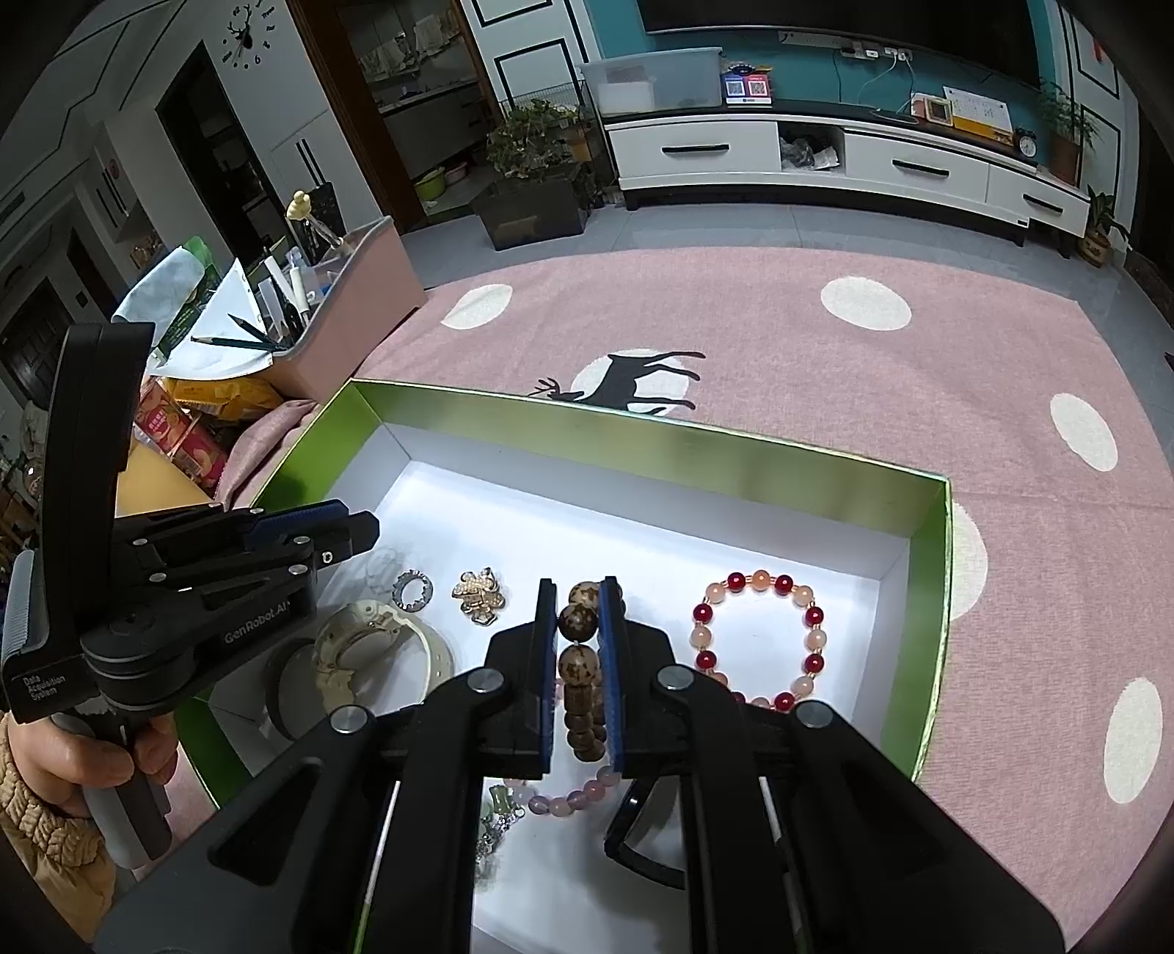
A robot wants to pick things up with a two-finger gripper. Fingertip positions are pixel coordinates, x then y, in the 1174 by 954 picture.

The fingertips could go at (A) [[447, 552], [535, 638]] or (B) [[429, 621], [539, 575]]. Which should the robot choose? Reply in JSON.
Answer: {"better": "A", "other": "blocked"}

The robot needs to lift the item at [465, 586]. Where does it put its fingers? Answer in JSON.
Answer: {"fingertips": [[455, 561], [515, 634]]}

